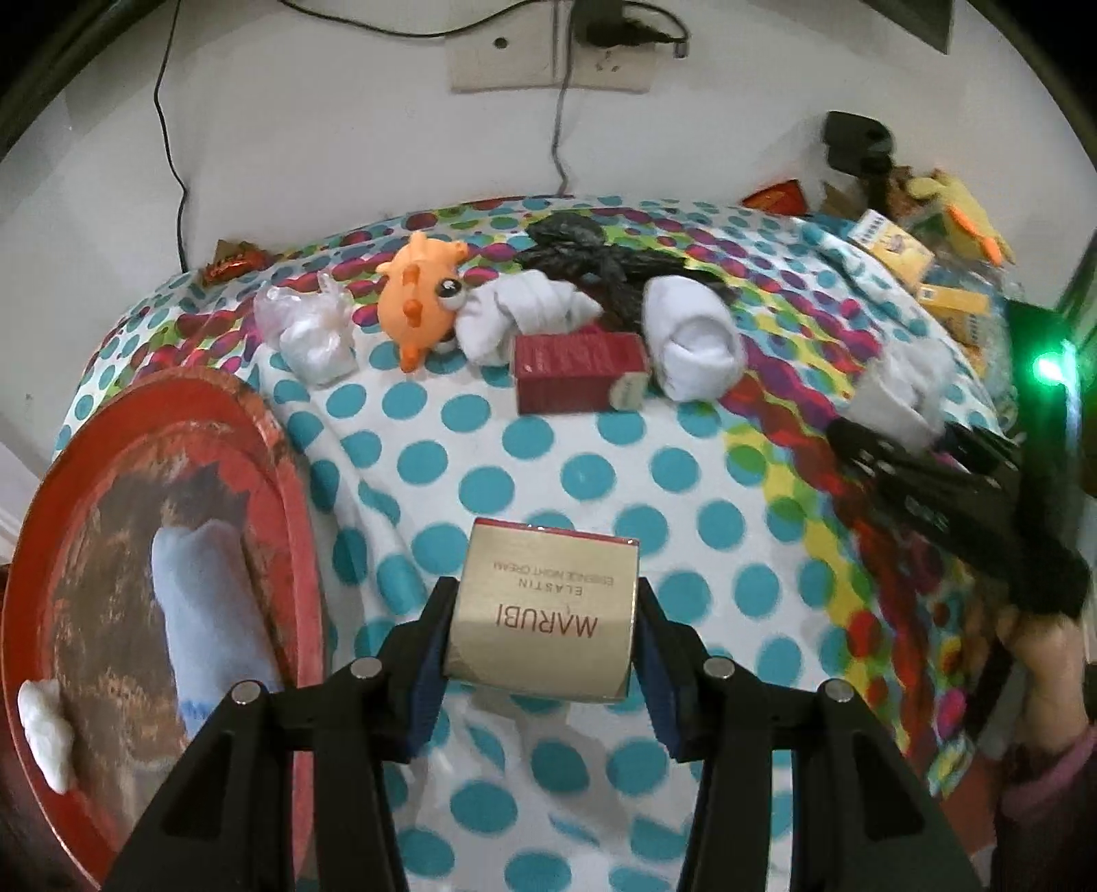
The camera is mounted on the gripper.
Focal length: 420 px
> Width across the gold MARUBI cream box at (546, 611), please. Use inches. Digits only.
1.7
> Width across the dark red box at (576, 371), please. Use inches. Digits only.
1.6
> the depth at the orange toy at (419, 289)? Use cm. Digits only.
18.5
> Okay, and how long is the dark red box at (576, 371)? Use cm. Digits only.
6.3
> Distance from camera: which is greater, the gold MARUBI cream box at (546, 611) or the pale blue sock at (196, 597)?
pale blue sock
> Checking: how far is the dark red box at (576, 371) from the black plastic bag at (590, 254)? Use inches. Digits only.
3.8
